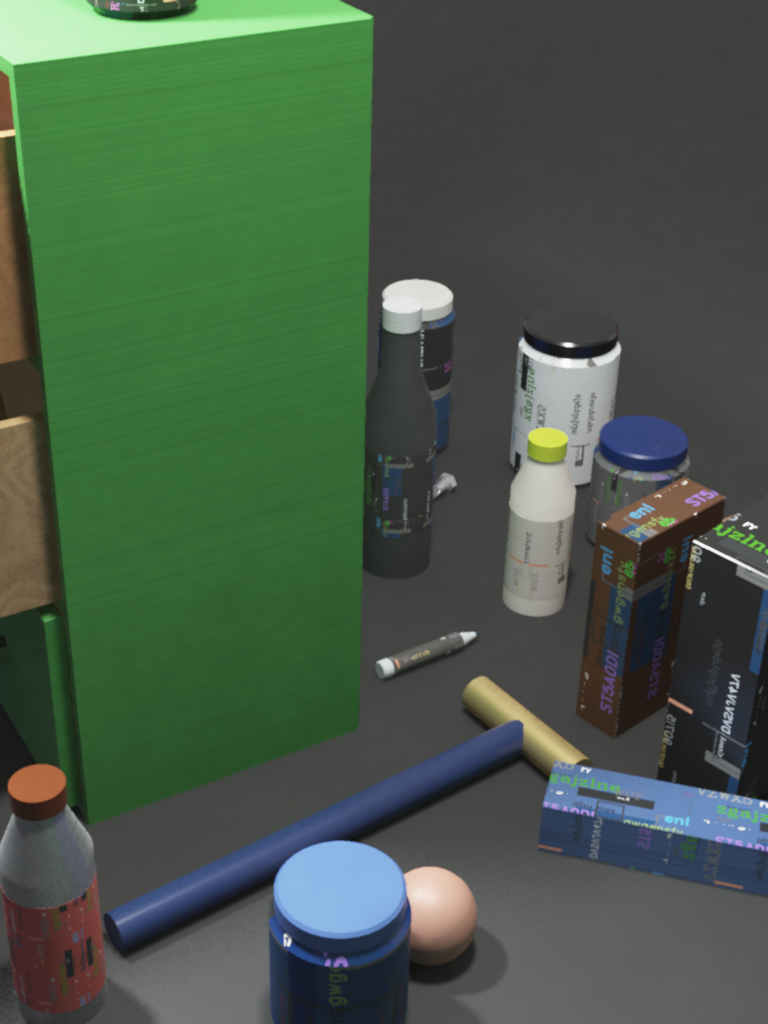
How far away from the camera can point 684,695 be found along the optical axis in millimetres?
1031

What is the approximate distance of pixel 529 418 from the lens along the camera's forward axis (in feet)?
4.570

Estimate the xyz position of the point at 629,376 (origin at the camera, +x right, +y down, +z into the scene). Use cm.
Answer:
(25.1, -13.9, 161.3)

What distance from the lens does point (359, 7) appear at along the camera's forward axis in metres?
2.841

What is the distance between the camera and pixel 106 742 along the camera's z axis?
1.010m

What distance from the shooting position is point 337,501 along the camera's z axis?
101.5cm

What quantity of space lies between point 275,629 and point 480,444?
0.494 meters

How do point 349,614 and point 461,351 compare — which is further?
point 461,351

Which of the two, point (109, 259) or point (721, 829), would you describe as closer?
point (109, 259)

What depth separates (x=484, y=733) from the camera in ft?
3.574

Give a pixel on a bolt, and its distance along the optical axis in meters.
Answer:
(444, 484), 1.398 meters

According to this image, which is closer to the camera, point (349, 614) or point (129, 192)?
point (129, 192)

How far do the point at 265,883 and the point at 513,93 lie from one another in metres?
1.699

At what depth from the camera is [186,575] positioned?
3.213ft

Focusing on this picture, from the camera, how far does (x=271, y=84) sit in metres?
0.850

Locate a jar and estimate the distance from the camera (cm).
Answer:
[339, 937], 82.9 cm

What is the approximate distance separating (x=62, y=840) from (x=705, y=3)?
2492 millimetres

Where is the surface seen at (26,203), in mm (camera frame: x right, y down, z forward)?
(-184, -159, 810)

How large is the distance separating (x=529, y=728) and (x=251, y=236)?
1.337ft
